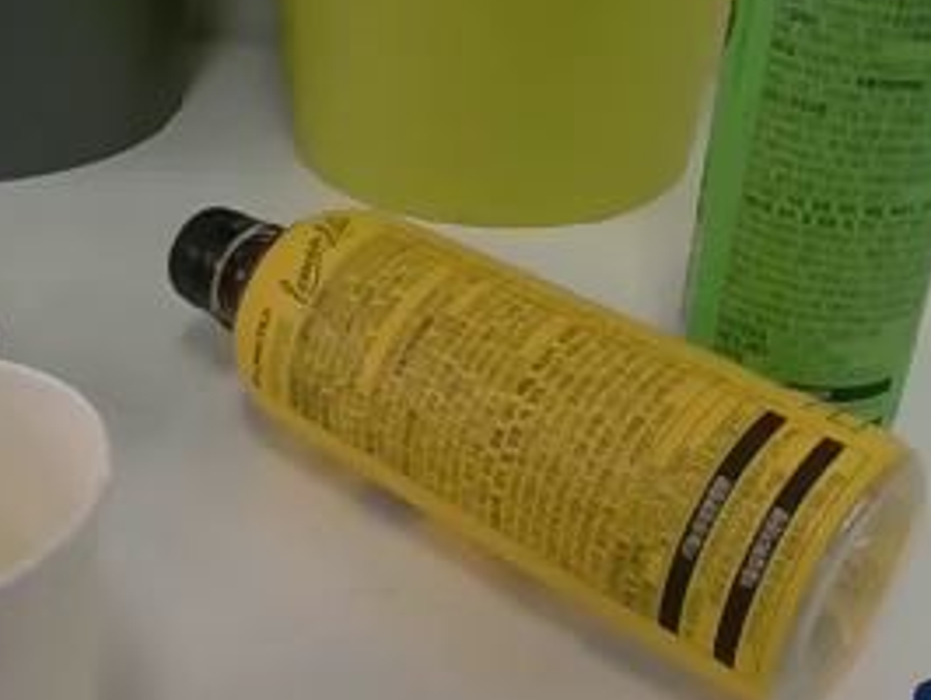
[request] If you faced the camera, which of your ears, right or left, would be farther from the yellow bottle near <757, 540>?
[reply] right
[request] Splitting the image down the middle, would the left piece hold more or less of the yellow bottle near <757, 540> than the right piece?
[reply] less
